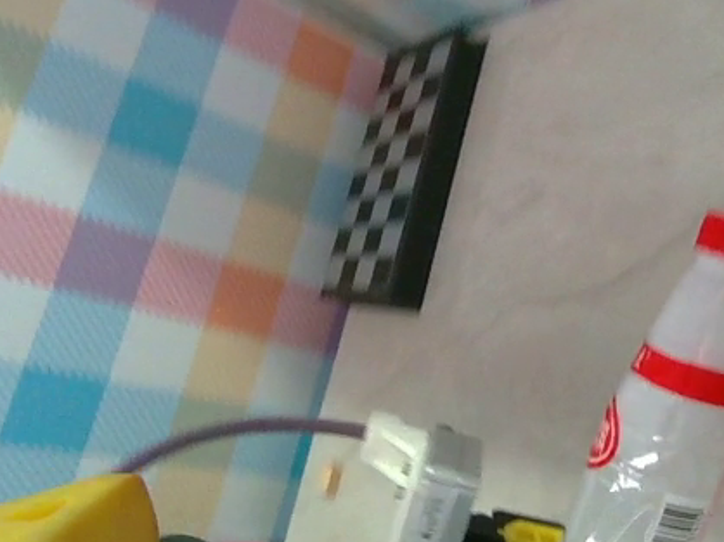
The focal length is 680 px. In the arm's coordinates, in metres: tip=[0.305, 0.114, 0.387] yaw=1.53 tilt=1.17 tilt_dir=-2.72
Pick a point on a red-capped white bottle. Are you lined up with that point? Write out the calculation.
Red-capped white bottle: pixel (669, 435)
Going straight down, the gripper lands: right of the picture
Gap right in the picture ≈ -0.073 m
Gap up in the picture ≈ 0.055 m
Picture right, in the arm's axes = (cos(yaw), sin(yaw)) = (cos(1.53), sin(1.53)) = (0.041, 0.999)
Picture up, in the arm's axes = (-sin(yaw), cos(yaw)) = (-0.999, 0.041)
Move = gap right × picture right + gap up × picture up = -0.073 × (0.041, 0.999) + 0.055 × (-0.999, 0.041) = (-0.058, -0.071) m
Target = tip + move = (0.305, 0.114) + (-0.058, -0.071) = (0.247, 0.043) m
Distance to move = √((-0.058)² + (-0.071)²) = 0.092 m
Lined up (within 0.02 m)? 0.092 ≥ 0.02, so no
